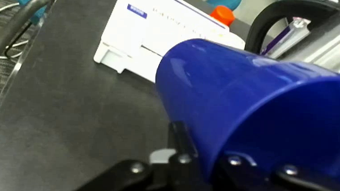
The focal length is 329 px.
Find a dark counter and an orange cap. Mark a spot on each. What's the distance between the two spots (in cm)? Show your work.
Dark counter: at (77, 127), depth ≈ 44.2 cm
Orange cap: at (223, 14), depth ≈ 76.9 cm
Offset in the image plane ≈ 38.1 cm
Depth offset = 76.9 - 44.2 = 32.7 cm
Distance = √(offset in the image plane² + depth offset²) = √(38.1² + 32.7²) = 50.2 cm
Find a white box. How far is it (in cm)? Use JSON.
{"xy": [153, 20], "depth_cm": 55.9}
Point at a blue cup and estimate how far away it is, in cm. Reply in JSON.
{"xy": [216, 78], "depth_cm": 15.8}
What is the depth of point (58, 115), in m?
0.44
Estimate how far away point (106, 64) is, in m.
0.54
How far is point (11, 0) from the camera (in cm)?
186.6
